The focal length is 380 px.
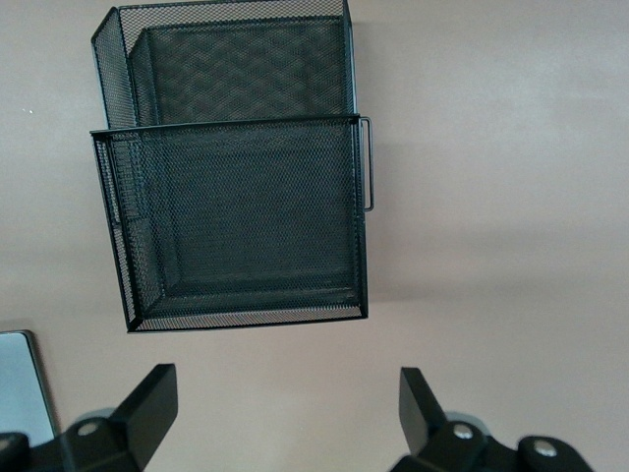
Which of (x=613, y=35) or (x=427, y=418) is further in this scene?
(x=613, y=35)

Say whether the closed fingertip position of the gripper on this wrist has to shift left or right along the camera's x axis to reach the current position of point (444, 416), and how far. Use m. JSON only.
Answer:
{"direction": "right", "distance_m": 0.051}

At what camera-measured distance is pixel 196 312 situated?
0.407m

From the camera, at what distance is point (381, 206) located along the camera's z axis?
514 millimetres

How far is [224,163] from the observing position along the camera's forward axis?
1.617 ft

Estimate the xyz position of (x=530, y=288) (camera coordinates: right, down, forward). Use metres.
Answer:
(0.305, 0.073, 0.541)

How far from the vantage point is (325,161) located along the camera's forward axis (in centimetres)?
49.8

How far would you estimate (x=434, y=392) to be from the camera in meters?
0.574

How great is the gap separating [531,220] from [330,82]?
0.330 m

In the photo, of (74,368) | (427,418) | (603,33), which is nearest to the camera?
(427,418)

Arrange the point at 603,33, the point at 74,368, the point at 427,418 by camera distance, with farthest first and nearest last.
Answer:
the point at 74,368
the point at 603,33
the point at 427,418

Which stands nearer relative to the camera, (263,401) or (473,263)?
(473,263)

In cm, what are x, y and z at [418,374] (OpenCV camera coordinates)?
(3.7, 4.9, 13.7)

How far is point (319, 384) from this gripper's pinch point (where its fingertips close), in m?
0.436

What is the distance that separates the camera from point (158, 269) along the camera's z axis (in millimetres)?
456

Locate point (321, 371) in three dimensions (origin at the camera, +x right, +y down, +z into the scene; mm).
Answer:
(7, 198, 564)

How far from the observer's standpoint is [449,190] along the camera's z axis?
1.675 ft

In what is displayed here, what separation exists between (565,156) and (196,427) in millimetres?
658

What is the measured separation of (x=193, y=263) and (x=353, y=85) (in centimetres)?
31.1

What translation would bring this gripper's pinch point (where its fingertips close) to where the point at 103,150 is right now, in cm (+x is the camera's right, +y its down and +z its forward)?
(-19.3, -14.2, 19.6)

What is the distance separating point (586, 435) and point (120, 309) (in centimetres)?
73.5

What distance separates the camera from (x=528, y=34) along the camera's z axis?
0.472 meters

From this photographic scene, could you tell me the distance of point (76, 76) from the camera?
474 millimetres

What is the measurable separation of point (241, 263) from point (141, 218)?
144 millimetres

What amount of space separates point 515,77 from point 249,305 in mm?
435

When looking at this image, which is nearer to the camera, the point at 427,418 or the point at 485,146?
the point at 427,418

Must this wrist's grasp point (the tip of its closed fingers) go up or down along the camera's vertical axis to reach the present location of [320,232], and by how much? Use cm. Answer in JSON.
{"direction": "up", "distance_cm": 6.6}
